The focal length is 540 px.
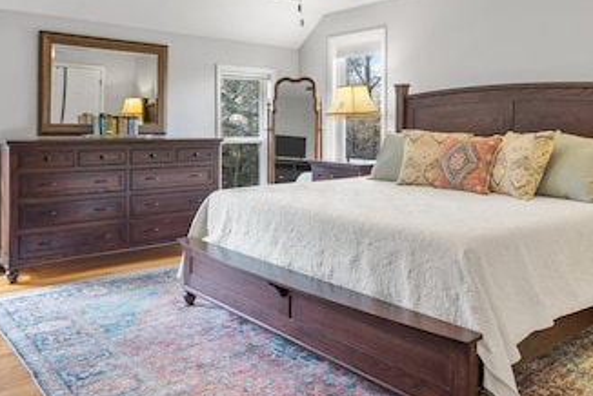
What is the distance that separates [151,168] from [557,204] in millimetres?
3178

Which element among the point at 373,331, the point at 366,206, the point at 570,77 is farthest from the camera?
the point at 570,77

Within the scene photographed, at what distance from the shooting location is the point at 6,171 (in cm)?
404

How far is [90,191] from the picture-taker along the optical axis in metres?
4.36

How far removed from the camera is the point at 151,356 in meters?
2.86

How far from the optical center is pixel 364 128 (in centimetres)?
567

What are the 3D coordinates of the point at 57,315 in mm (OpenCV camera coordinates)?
(-1497, 717, 3413)

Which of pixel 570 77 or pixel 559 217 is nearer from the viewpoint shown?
pixel 559 217

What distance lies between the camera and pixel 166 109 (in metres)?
5.26

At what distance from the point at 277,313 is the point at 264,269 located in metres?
0.23

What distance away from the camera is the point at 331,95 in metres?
5.86

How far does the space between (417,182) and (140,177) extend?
2352 mm

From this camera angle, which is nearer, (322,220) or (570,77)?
(322,220)

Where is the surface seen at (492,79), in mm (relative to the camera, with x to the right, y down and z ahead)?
(1605, -995, 4432)

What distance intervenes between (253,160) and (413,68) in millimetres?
2162

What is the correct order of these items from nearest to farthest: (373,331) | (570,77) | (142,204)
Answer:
1. (373,331)
2. (570,77)
3. (142,204)

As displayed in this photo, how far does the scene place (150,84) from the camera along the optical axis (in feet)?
16.8

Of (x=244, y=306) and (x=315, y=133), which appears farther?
(x=315, y=133)

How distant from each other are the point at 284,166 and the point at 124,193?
6.74ft

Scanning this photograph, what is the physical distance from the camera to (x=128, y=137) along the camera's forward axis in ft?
15.6

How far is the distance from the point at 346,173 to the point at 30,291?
9.19ft

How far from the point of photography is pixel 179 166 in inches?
192

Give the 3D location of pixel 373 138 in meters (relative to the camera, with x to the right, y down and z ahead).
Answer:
(0.79, -0.63, 5.58)
